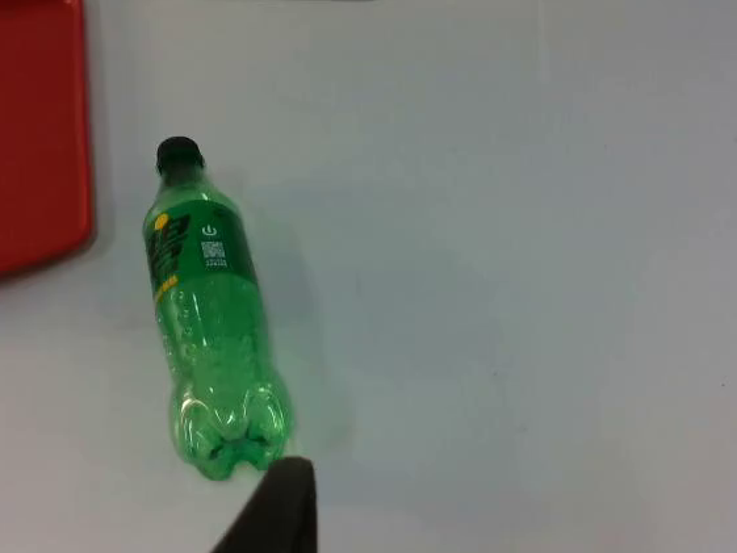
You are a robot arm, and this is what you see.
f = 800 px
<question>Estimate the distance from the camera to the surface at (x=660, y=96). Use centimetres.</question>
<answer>About 63.0cm</answer>
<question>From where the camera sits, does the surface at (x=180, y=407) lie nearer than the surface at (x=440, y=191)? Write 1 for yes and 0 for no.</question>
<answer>1</answer>
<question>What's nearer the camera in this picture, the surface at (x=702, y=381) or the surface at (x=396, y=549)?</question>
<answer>The surface at (x=396, y=549)</answer>
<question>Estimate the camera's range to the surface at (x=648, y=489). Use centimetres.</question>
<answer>About 42.0cm</answer>
